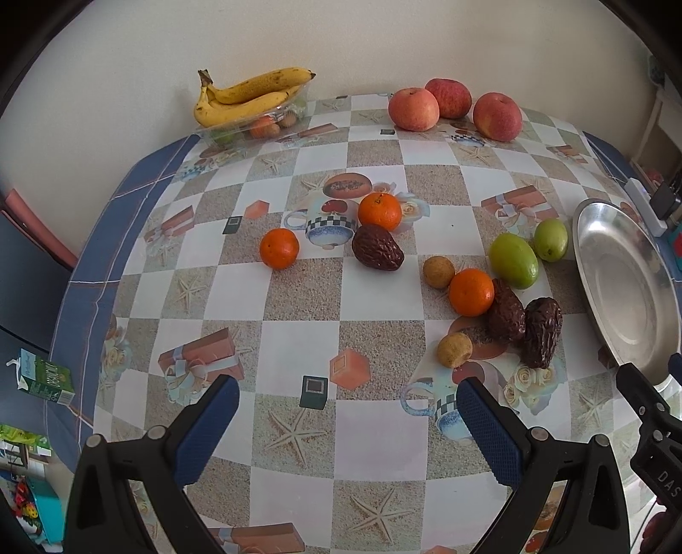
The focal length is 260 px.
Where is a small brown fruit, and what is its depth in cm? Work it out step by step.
Pixel: (439, 270)
Edges: (429, 285), (446, 257)
Size in pixels = sqrt((446 - 429)^2 + (285 - 257)^2) = 33 px
Actual size ≈ 2.5 cm
Distance from the camera = focal length * actual size / size in pixels = 260 * 2.5 / 33 = 19.7 cm
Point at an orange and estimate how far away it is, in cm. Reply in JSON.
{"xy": [472, 291], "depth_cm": 17.2}
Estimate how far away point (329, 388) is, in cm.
18.3
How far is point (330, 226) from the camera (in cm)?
24.7
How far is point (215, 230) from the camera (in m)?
0.267
